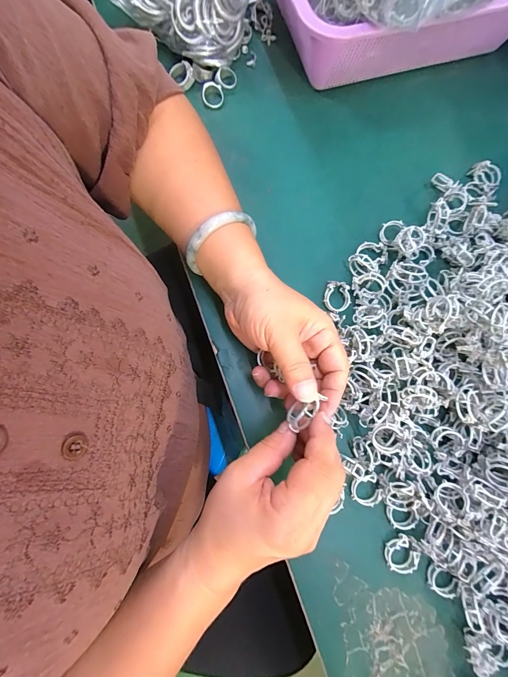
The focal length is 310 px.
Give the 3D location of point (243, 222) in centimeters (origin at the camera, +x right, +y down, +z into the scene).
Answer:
(-0.9, -9.8, 26.0)

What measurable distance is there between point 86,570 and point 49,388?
95mm

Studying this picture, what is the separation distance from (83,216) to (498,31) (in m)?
0.476

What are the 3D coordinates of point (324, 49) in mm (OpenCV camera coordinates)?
(65, -269, 287)

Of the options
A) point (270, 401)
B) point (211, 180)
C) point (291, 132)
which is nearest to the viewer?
point (211, 180)

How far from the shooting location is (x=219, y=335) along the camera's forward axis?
297 mm

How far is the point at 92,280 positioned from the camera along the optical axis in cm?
17.3

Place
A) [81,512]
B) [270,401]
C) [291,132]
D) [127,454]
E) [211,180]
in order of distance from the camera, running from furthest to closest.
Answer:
[291,132] > [270,401] > [211,180] > [127,454] > [81,512]

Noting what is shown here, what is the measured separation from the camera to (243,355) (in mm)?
295

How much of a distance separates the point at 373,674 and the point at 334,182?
450 mm

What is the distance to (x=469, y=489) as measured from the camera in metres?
0.245

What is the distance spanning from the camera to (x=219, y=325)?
11.77 inches

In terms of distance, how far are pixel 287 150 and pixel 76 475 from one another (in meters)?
0.360

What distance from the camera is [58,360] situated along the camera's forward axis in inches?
6.22

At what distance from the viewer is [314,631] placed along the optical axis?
0.255 metres

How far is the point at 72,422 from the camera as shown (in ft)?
0.532

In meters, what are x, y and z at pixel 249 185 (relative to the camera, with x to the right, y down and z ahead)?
(-0.005, -0.166, 0.335)

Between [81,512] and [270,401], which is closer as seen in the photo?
[81,512]

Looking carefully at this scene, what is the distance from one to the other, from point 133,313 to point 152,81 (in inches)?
6.72

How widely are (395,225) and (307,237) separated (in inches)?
3.59

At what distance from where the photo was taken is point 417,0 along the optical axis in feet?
0.845

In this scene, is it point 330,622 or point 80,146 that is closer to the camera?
point 80,146

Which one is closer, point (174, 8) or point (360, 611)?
point (360, 611)
